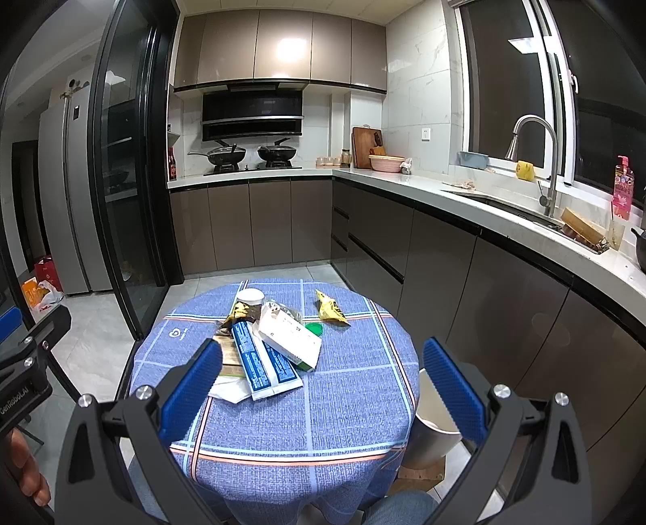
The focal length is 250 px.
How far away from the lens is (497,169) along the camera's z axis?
1.098 meters

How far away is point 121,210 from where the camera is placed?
102.9cm

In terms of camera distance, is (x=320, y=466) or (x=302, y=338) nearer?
(x=320, y=466)

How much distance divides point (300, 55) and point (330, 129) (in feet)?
2.652

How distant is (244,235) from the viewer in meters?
1.829

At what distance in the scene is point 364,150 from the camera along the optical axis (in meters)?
1.947

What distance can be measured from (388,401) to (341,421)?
8.2cm

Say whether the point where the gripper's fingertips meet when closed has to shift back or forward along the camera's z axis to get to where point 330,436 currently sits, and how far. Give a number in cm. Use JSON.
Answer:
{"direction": "forward", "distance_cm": 15.9}

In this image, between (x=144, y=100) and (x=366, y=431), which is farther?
(x=144, y=100)

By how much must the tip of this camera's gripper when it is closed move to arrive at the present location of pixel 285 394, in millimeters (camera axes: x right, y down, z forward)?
(-64, 164, 228)

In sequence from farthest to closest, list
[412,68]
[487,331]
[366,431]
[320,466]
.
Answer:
[412,68] → [487,331] → [366,431] → [320,466]

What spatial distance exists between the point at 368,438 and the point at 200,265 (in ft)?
6.194

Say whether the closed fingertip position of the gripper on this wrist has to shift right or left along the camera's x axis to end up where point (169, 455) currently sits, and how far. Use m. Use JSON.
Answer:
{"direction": "left", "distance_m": 0.043}

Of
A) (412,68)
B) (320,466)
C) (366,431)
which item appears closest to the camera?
(320,466)

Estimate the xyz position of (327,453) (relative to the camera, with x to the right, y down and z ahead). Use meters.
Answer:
(0.003, 0.243, 0.260)

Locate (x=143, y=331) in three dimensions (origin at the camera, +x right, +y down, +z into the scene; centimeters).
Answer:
(-107.5, 37.2, 115.0)

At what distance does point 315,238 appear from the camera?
78.93 inches

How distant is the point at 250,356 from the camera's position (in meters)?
0.352

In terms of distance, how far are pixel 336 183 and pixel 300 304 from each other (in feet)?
4.554

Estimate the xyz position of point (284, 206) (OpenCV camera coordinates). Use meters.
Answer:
(-0.307, -0.468, 1.823)

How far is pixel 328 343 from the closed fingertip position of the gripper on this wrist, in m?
0.357

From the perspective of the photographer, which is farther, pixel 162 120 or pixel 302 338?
pixel 162 120

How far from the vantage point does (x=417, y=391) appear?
359 mm

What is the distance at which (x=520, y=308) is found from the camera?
1.645ft

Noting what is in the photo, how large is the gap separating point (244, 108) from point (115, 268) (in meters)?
1.668

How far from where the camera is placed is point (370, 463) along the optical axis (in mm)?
249

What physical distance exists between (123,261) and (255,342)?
3.929 ft
